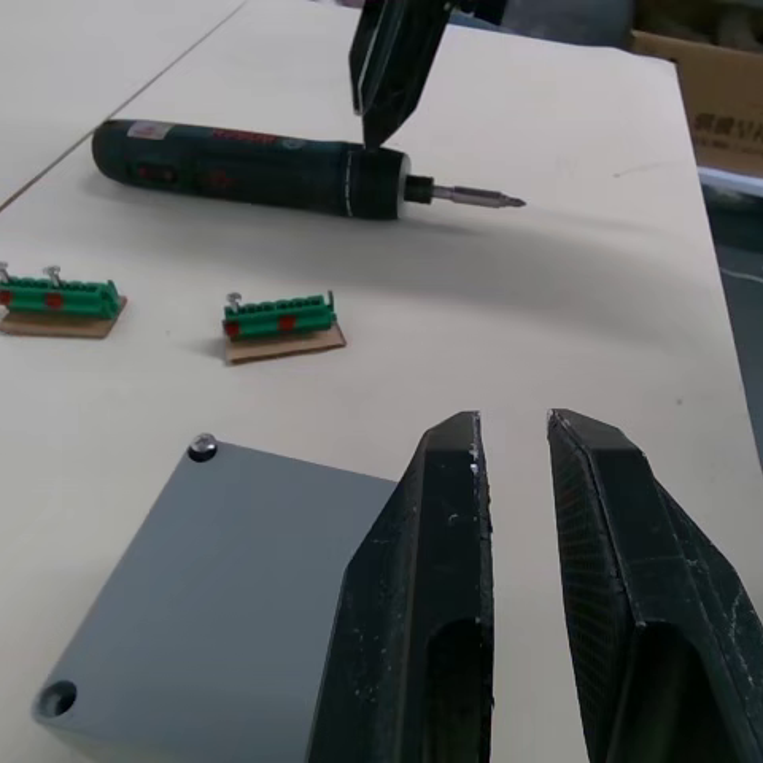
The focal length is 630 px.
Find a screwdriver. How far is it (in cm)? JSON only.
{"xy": [237, 166], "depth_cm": 32.2}
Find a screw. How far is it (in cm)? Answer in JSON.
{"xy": [202, 452], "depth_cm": 17.1}
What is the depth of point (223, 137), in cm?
32.5
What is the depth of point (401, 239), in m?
0.34
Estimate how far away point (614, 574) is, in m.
0.06
